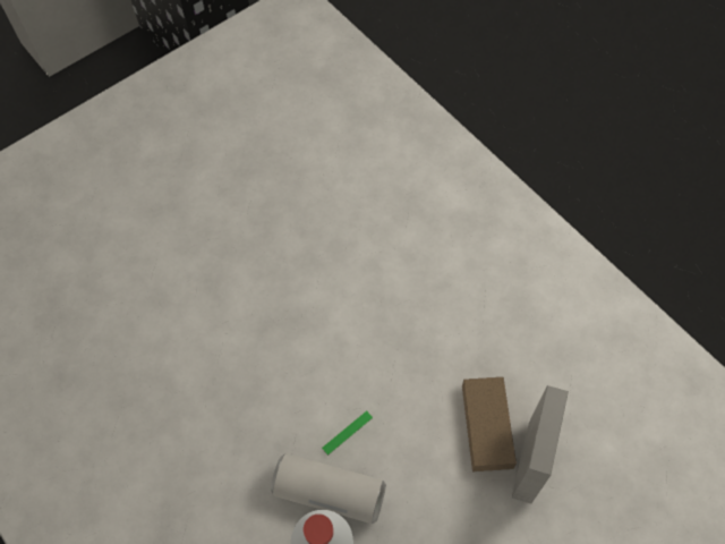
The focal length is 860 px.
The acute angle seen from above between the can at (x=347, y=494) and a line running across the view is 16°.
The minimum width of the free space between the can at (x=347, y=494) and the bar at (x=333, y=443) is 2.4 cm.
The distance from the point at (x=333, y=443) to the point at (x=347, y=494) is 9.2 cm.
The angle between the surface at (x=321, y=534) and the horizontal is 0°.
